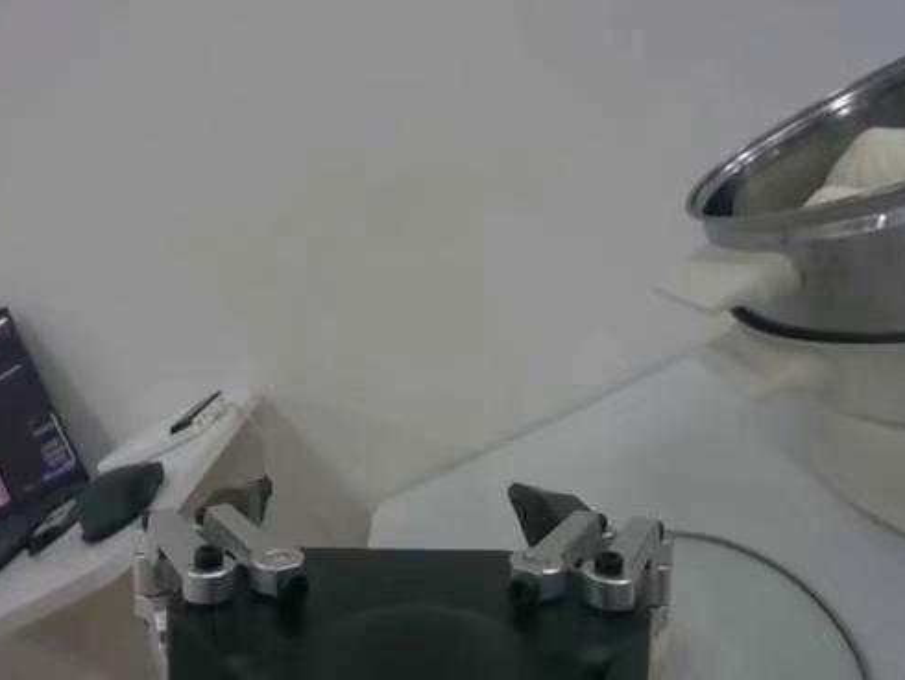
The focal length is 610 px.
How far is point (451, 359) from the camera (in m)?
0.720
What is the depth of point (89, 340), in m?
0.775
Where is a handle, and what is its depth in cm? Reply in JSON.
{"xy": [724, 279], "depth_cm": 32.8}
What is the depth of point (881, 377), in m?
0.301
